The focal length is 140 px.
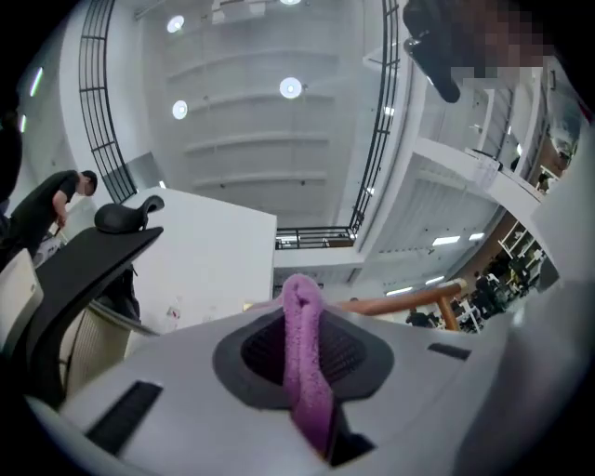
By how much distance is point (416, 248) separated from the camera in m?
3.028

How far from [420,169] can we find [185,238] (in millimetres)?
3052

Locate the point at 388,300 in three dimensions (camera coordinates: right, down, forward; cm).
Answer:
(11.9, 8.2, 15.6)

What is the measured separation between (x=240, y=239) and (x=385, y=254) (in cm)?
311.5

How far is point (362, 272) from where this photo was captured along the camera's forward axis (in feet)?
10.551

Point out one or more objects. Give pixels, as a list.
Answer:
- cloth (302, 358)

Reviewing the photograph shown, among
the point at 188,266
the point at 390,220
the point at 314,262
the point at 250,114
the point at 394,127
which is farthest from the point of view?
the point at 250,114

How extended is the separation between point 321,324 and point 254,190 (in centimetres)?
563.0

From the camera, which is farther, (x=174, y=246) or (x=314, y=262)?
(x=314, y=262)

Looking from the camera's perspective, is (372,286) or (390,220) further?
(372,286)

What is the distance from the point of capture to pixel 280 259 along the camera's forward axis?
277.1 cm

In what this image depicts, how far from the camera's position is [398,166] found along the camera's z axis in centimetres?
158.0

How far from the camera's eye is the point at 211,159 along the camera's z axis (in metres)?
4.140

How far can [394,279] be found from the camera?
413.5 centimetres

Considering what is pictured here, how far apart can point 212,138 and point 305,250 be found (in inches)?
187.89

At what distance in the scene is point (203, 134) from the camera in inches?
138.86

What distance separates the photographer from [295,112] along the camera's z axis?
3.339 m

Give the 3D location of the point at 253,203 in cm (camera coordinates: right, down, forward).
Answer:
(-180.2, -144.4, 547.2)
